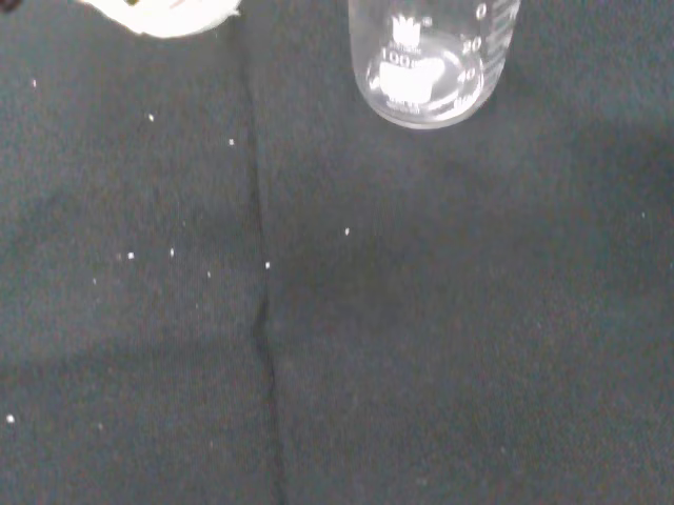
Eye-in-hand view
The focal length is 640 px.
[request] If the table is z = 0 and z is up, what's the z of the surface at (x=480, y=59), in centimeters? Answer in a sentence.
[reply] Its height is 2.9 cm.
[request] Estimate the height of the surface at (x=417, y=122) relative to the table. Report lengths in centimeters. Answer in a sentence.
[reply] It's 0.0 cm up.
